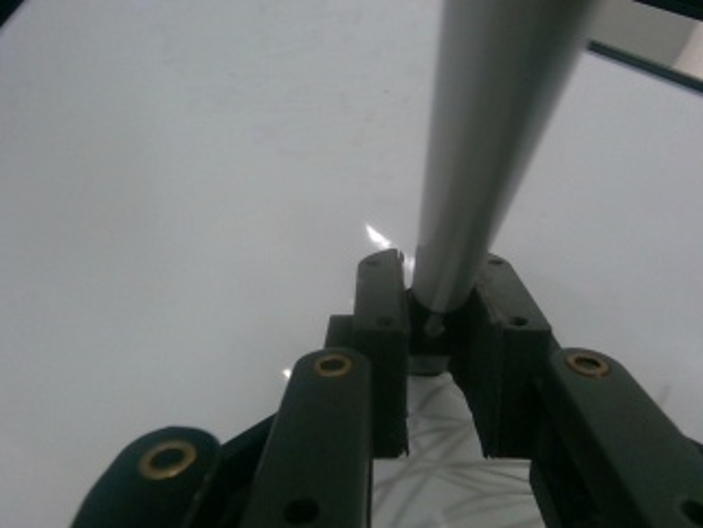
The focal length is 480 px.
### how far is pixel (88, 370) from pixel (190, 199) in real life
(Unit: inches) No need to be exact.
About 3 inches.

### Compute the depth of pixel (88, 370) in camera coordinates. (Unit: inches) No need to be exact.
About 7 inches.

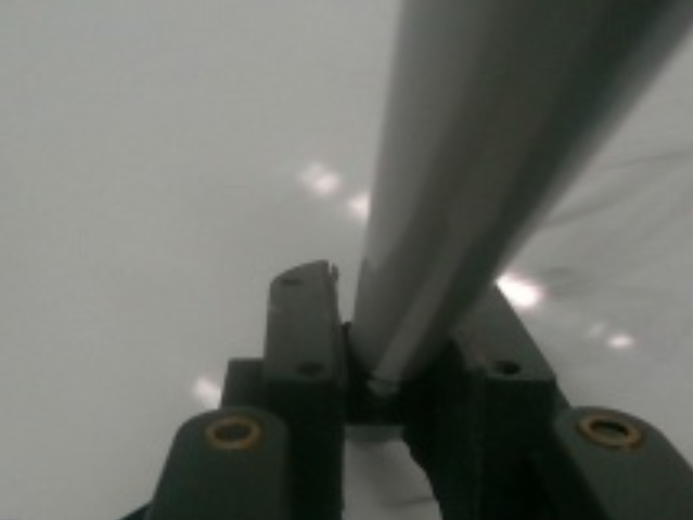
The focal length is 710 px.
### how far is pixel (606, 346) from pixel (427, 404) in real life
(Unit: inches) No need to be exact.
About 4 inches.

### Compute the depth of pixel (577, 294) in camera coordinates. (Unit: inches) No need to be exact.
About 7 inches.

